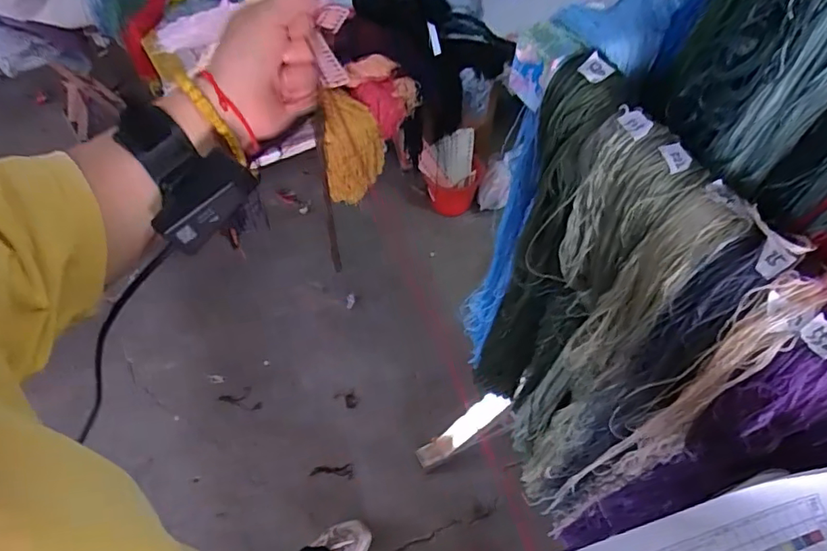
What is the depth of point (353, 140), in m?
1.073
